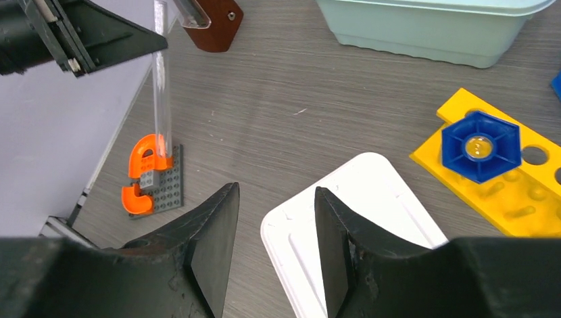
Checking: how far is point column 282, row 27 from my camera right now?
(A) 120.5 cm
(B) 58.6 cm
B
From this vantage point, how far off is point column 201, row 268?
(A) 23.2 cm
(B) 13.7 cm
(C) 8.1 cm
C
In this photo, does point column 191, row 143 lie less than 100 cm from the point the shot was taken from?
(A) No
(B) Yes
B
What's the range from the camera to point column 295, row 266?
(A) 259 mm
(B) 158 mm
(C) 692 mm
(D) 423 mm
D
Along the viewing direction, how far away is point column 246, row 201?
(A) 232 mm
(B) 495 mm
B
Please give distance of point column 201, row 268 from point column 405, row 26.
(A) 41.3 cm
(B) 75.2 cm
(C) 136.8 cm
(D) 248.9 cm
A
